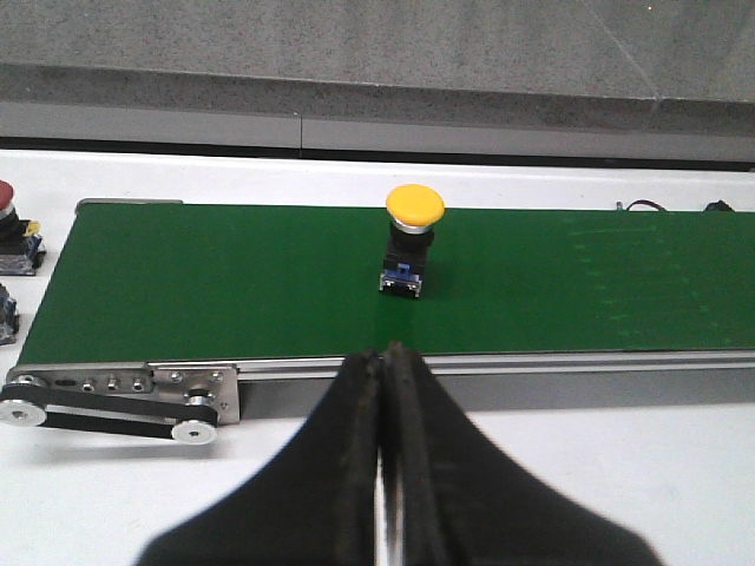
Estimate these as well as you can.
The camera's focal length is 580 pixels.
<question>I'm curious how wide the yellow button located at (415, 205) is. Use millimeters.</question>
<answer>36</answer>
